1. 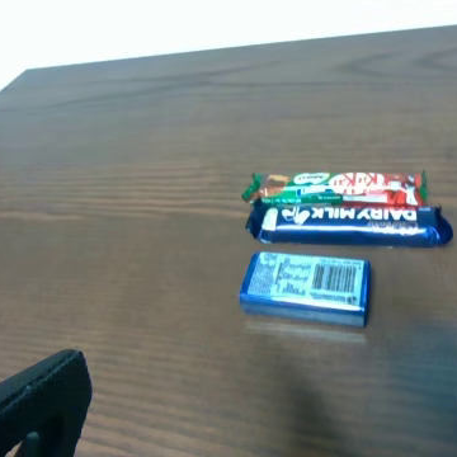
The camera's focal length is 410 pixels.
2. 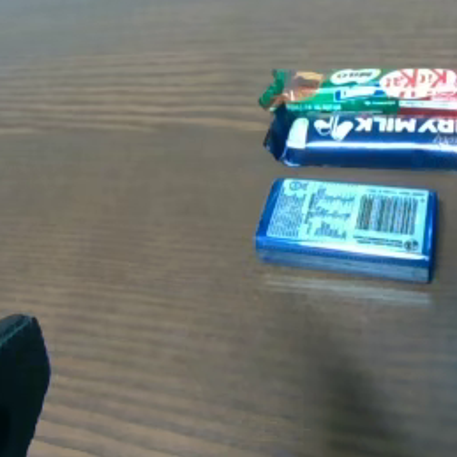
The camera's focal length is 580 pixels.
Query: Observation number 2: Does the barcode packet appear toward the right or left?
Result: Right.
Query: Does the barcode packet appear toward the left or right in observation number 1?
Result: Right.
